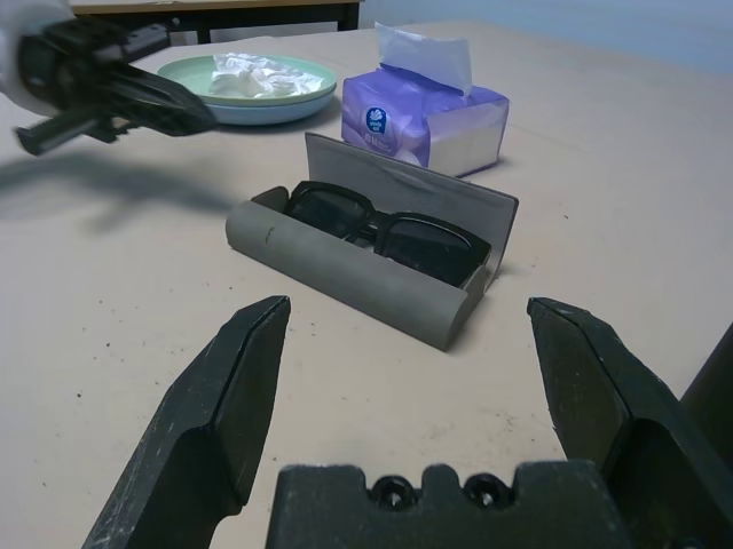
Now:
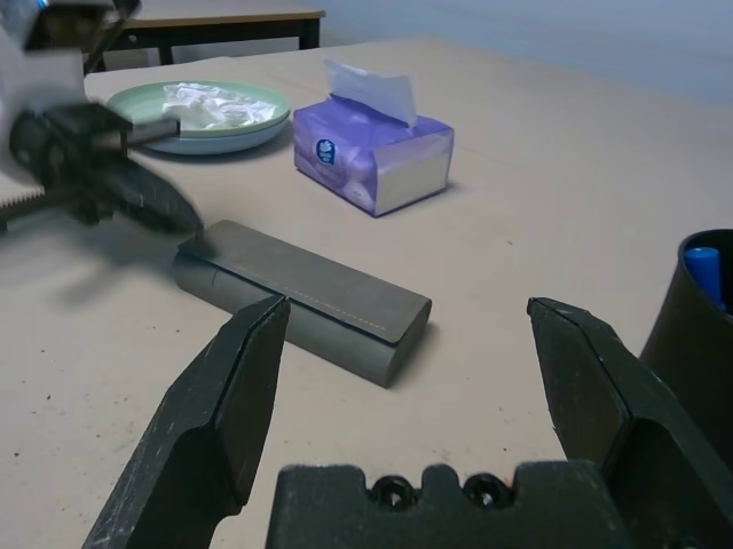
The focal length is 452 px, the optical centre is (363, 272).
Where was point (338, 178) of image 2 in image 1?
[388, 148]
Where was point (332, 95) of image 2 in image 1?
[383, 65]
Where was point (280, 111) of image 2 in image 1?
[326, 84]
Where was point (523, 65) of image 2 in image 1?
[572, 47]
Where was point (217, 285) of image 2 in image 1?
[271, 243]
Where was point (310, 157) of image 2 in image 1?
[359, 127]
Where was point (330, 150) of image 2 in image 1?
[381, 118]
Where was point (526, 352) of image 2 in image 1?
hidden
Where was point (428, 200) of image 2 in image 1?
[479, 174]
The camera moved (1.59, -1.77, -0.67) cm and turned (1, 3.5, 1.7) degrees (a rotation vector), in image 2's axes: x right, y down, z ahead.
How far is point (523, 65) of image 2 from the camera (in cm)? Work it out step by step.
Same point in image 1: (572, 47)
Lens distortion: small
Corrected for the turn = (572, 47) rotated by (-1, -3.5, -1.7) degrees = (531, 57)
Parallax in x = 531 - 523 = 8 px, too small to triangulate
Estimated depth ≈ 100.9 cm
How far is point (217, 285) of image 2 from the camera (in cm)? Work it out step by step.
Same point in image 1: (271, 243)
Lens distortion: small
Corrected for the turn = (271, 243) rotated by (-1, -3.5, -1.7) degrees = (241, 254)
Parallax in y = 254 - 285 = -31 px
Pixels from centre = 254 - 272 = -18 px
Depth = (focal length * move down - pixels from centre * move ahead) / parallax = (452 * (-1.77) - (-18) * (-0.67)) / (-31) = (-800.04 - 12.06) / (-31) = -812.1 / (-31) = 26.2 cm
